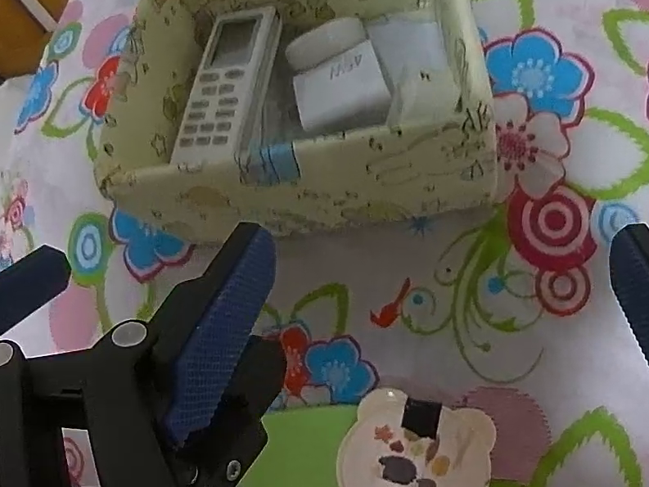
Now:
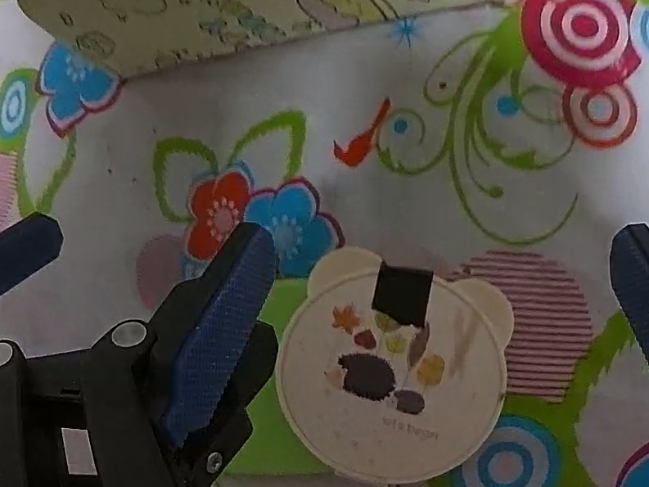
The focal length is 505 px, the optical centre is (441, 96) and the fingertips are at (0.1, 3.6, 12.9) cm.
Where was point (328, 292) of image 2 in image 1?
[371, 416]
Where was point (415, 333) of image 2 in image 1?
[430, 442]
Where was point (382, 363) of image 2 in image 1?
[408, 462]
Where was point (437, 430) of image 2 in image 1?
out of view
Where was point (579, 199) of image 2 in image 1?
[544, 351]
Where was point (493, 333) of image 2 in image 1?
[482, 442]
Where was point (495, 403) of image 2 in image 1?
[483, 486]
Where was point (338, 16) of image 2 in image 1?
[370, 219]
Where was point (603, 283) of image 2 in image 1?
[559, 409]
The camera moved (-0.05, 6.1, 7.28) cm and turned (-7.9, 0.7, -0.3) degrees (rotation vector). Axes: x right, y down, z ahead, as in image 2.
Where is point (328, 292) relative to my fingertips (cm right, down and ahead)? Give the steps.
Same point in image 1: (371, 416)
Lens distortion: too large to triangulate
Depth ≈ 15.3 cm
Right of the camera ≈ -3.7 cm
Down from the camera ≈ 6.4 cm
From the fingertips = (right, down, depth) - fingertips = (-3.7, 6.4, 15.3) - (0.1, 3.6, 12.9) = (-3.8, 2.8, 2.4) cm
Would the fingertips close on that exact spot? no
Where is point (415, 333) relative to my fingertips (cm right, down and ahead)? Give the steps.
Same point in image 1: (430, 442)
Lens distortion: too large to triangulate
Depth ≈ 14.7 cm
Right of the camera ≈ -0.8 cm
Down from the camera ≈ 7.5 cm
From the fingertips = (right, down, depth) - fingertips = (-0.8, 7.5, 14.7) - (0.1, 3.6, 12.9) = (-0.9, 3.9, 1.8) cm
Would the fingertips close on that exact spot? no
